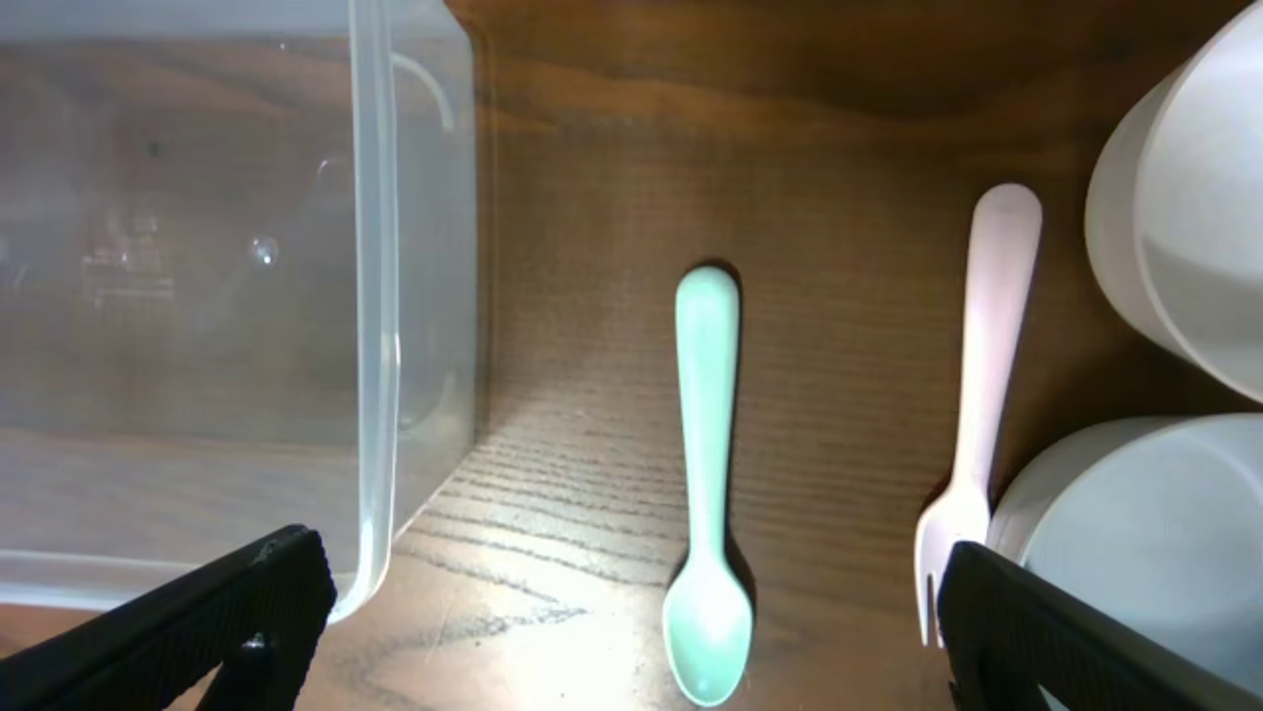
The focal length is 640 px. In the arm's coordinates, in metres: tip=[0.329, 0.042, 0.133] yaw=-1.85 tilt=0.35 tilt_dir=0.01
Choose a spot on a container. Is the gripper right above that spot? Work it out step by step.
Container: at (239, 234)
Spot straight below the gripper: (667, 411)
Offset right in the picture ≈ -0.169 m
Offset up in the picture ≈ 0.067 m
Picture right, in the arm's axes = (cos(yaw), sin(yaw)) = (cos(-1.85), sin(-1.85)) = (-0.276, -0.961)
Picture up, in the arm's axes = (-sin(yaw), cos(yaw)) = (0.961, -0.276)
Move = offset right × picture right + offset up × picture up = -0.169 × (-0.276, -0.961) + 0.067 × (0.961, -0.276) = (0.111, 0.144) m
Goal = tip + move = (0.329, 0.042) + (0.111, 0.144) = (0.440, 0.186) m
Distance to move = √(0.111² + 0.144²) = 0.182 m
Lined up (within 0.02 m)? 0.182 ≥ 0.02, so no
